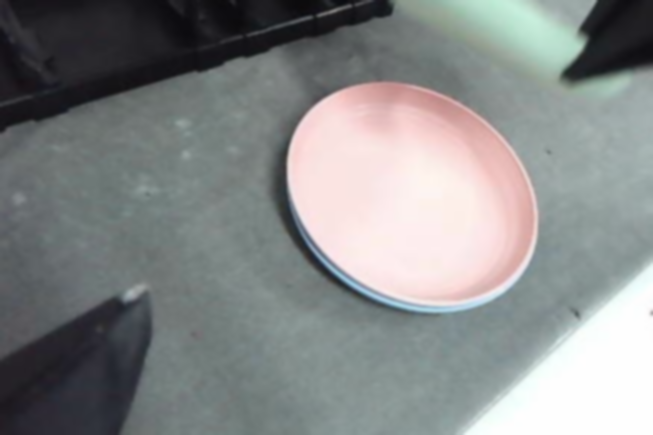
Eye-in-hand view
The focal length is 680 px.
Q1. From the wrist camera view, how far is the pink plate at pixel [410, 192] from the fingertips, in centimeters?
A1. From the end effector fingertips to the pink plate at pixel [410, 192] it is 42.0cm.

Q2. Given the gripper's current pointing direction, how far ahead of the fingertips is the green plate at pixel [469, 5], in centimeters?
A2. Looking down the gripper's axis, the fingertips are behind the green plate at pixel [469, 5] by 35.2cm.

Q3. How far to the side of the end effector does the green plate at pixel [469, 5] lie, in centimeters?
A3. The horizontal offset in the image from the tool tip to the green plate at pixel [469, 5] is 4.2cm to the right.

